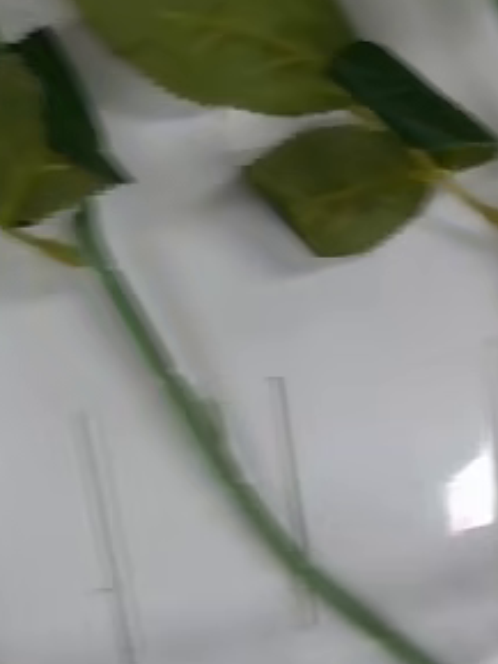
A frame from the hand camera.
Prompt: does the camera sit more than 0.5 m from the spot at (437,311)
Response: Nope

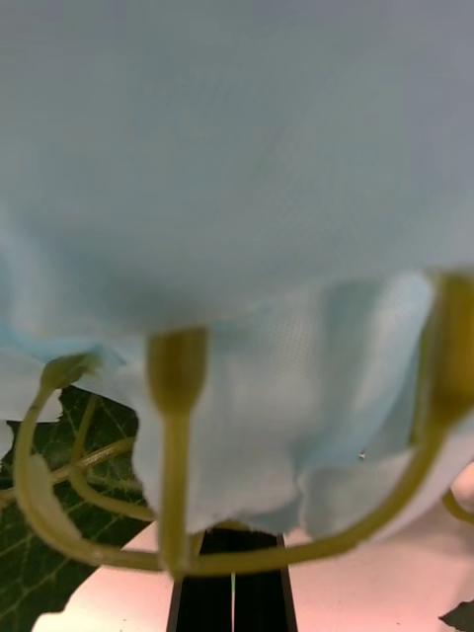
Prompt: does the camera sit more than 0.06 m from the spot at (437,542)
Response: Yep

